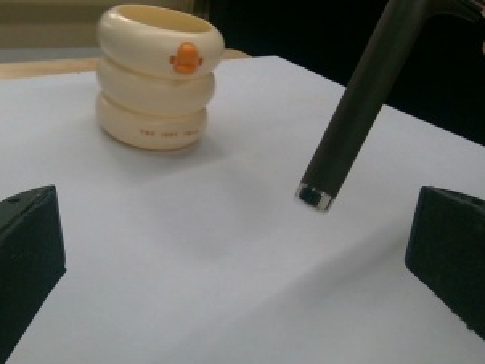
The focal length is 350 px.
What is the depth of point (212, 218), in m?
0.25
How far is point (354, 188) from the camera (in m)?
0.33
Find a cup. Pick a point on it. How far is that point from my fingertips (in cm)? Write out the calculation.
Where the fingertips would meet: pixel (228, 199), depth ≈ 11.2 cm
Cup: pixel (161, 44), depth ≈ 24.9 cm
Forward = object depth - fingertip depth = 24.9 - 11.2 = 13.7 cm
Right of the fingertips ≈ -3.6 cm
Down from the fingertips ≈ -10.8 cm
Total distance = √(forward² + right² + down²) = √(13.7² + (-3.6)² + (-10.8)²) = 17.8 cm
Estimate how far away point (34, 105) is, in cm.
33.5
